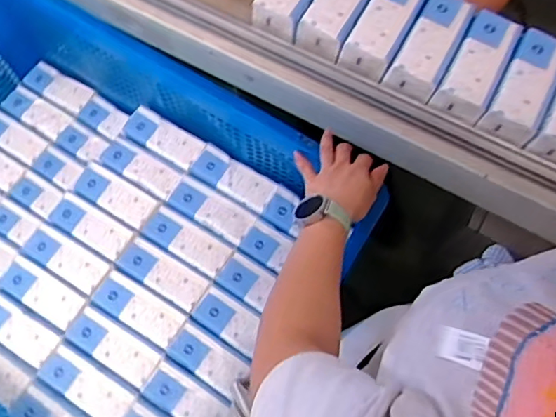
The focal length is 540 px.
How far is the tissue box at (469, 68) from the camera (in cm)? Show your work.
Endpoints: (501, 16), (452, 115)
Actual size ~ 14.2 cm
Apparent size = sqrt((501 - 452)**2 + (115 - 16)**2) = 110 px
Depth = focal length * actual size / apparent size = 540 * 14.2 / 110 = 69.7 cm
